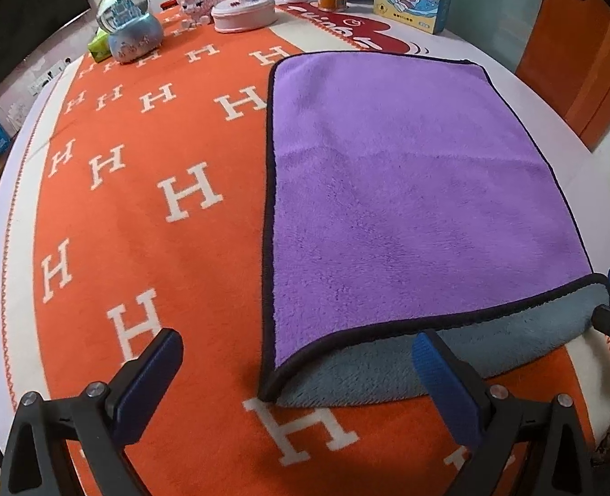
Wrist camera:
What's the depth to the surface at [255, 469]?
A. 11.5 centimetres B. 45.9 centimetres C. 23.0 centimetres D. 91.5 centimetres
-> A
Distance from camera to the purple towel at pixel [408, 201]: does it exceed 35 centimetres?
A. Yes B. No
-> B
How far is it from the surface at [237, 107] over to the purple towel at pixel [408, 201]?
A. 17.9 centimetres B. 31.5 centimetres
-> A
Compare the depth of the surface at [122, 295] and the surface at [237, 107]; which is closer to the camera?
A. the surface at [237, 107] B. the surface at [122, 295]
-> B
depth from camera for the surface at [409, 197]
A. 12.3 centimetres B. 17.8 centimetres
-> B
